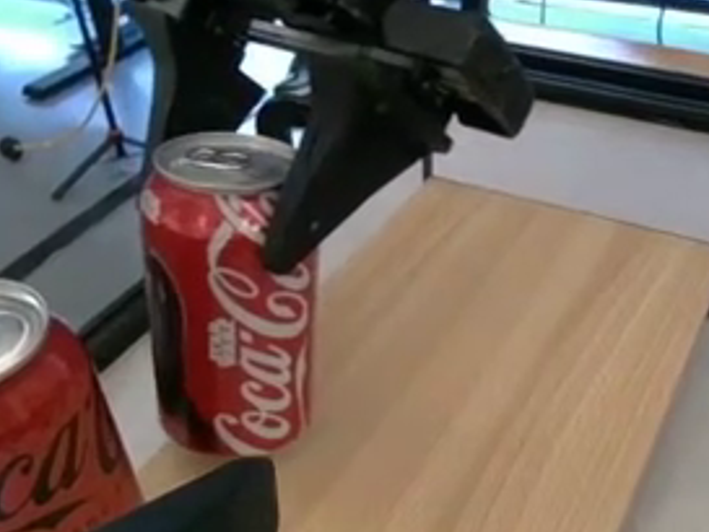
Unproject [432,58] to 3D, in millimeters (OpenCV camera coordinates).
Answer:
(25, -64, 266)

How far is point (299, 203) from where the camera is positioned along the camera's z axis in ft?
0.961

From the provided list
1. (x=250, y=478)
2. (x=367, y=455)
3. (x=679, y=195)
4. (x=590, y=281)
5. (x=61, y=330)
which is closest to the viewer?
(x=250, y=478)

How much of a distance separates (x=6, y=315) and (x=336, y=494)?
0.154 m

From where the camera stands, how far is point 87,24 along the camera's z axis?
306.9cm

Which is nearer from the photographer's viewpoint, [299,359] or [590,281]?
[299,359]

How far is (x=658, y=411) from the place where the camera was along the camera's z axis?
371mm

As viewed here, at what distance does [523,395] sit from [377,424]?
70 millimetres

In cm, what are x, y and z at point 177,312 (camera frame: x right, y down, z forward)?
(-6.3, 1.8, 31.8)

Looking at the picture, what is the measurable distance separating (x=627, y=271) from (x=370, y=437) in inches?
7.24

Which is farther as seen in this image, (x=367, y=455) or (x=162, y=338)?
(x=367, y=455)

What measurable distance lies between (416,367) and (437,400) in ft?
0.083

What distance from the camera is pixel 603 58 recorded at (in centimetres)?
79.6

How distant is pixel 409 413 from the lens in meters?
0.384

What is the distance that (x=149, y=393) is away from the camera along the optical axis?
476 mm

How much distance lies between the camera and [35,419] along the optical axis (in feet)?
0.801

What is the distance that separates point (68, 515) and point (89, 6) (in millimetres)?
3018

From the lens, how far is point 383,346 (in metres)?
0.422

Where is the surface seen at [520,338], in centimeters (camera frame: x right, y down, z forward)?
(8.5, 3.7, 42.0)

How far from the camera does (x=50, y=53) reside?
3.351 meters

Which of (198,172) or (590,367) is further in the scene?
(590,367)

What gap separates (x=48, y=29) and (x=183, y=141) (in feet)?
11.507

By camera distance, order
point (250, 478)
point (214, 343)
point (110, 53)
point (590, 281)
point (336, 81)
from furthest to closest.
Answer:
point (110, 53) → point (590, 281) → point (214, 343) → point (336, 81) → point (250, 478)
